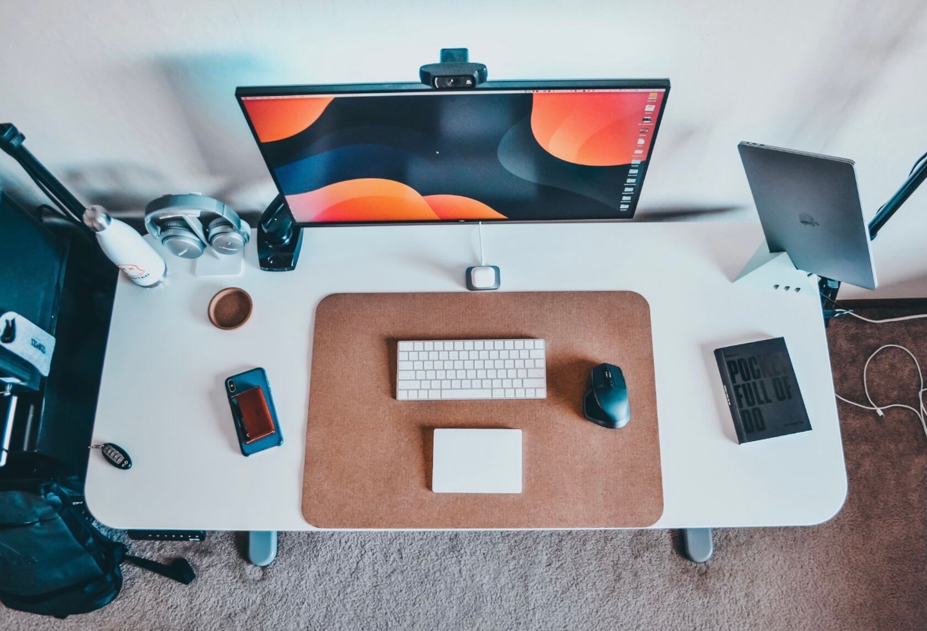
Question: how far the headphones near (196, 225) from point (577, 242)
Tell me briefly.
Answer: Close to 0.75 m.

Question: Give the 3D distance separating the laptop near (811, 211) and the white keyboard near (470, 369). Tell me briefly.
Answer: Best guess: 0.66 m.

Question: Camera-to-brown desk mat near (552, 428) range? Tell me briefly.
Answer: 1.34 m or so.

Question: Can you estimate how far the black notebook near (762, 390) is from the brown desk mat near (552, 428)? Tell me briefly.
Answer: Roughly 0.40 m.

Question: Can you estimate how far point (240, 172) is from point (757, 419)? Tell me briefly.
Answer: About 1.12 m.

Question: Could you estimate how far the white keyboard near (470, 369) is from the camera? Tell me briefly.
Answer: That's 1.37 m.

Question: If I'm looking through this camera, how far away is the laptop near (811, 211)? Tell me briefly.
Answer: Somewhere near 1.20 m.

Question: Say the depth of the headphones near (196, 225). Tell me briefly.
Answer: It's about 1.37 m away.

